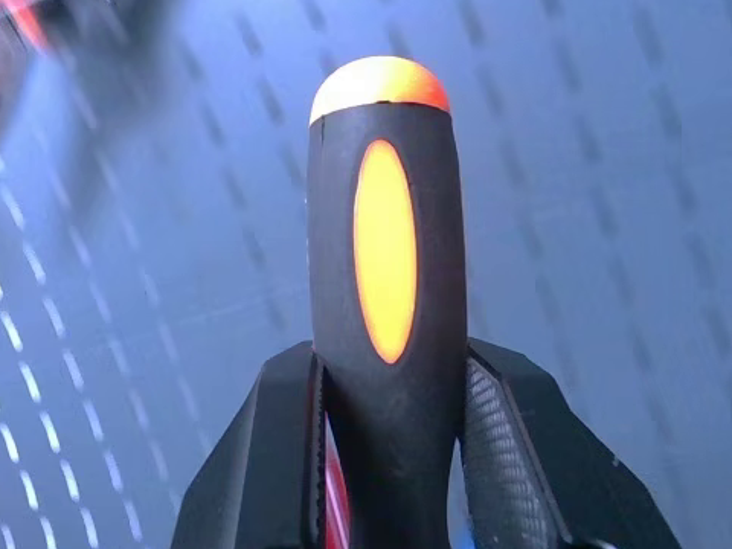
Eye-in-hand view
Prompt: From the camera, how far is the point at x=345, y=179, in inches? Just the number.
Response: 3.4

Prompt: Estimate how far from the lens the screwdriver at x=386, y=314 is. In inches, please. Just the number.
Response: 3.3

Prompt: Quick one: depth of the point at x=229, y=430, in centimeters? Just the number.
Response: 7.3

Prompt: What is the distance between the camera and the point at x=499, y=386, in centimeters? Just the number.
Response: 7.8

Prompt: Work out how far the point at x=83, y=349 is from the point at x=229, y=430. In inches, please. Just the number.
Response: 6.7

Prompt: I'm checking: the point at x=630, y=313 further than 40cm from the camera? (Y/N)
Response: N

